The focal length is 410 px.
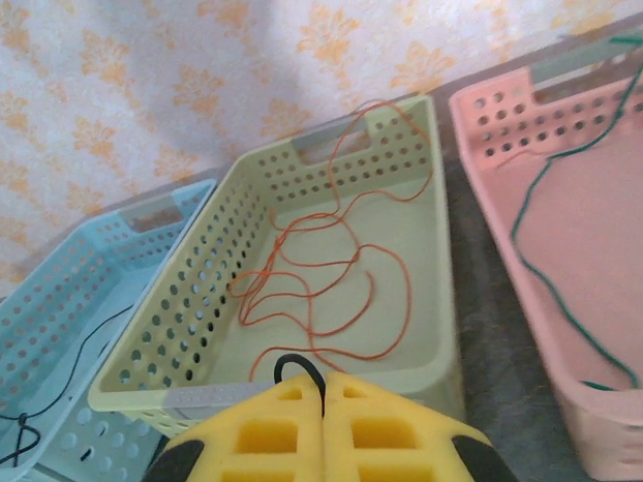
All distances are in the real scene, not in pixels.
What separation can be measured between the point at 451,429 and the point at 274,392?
0.03 meters

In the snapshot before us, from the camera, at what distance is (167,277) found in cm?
30.7

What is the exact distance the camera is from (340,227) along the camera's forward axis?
0.40 metres

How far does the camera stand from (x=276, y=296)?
35.9 cm

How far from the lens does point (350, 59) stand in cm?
37.6

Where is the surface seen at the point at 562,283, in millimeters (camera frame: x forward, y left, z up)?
(256, -154, -27)

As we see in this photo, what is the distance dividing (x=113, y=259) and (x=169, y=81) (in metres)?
0.24

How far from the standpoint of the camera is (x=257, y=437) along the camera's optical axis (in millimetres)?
73

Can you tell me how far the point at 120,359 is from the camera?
25.4 cm

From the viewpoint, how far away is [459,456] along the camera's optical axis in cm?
5.9

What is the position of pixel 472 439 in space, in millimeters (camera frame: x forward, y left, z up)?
(63, -24, -31)

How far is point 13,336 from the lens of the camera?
392mm

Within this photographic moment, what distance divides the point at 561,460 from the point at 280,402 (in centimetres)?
18.0

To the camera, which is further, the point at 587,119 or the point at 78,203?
the point at 78,203

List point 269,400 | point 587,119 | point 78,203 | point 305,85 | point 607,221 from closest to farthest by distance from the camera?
1. point 269,400
2. point 607,221
3. point 587,119
4. point 305,85
5. point 78,203

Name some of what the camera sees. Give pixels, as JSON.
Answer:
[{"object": "yellow bin looping orange cables", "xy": [330, 274]}, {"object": "green cable", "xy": [541, 273]}]

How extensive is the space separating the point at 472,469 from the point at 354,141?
372 millimetres

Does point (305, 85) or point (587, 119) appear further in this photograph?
point (305, 85)
